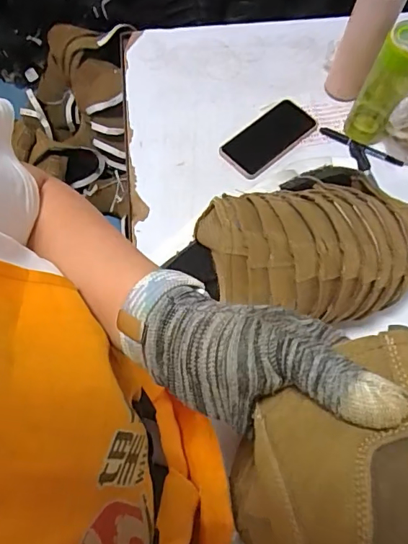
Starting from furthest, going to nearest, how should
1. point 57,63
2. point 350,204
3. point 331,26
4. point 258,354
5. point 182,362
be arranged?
point 57,63 > point 331,26 > point 350,204 > point 182,362 > point 258,354

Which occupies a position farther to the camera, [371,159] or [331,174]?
[371,159]

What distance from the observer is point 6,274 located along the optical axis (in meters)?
0.25

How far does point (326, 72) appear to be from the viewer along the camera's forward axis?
89.8cm

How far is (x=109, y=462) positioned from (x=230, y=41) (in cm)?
87.2

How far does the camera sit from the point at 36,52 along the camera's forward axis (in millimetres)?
1726

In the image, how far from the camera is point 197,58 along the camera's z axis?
92.6 centimetres

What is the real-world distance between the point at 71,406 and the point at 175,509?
0.19 metres

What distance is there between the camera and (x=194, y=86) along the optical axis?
89.5 centimetres

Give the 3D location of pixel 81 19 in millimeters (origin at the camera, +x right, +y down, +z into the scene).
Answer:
(-422, -860, 1595)

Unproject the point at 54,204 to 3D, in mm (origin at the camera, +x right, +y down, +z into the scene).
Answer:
(-117, -52, 360)

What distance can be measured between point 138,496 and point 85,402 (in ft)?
0.31

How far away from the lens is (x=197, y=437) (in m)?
0.46

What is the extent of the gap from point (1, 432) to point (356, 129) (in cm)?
78.5

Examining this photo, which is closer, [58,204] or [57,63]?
[58,204]

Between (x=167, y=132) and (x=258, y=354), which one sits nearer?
(x=258, y=354)

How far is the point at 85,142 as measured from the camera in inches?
62.18

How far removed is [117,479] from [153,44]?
0.84 metres

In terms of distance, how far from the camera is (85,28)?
1558mm

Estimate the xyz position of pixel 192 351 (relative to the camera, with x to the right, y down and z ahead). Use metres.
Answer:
(-0.007, 0.041, 0.247)

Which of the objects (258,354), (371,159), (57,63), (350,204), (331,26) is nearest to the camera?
(258,354)

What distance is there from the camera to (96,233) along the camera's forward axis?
344 mm

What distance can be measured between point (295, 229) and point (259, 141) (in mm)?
307
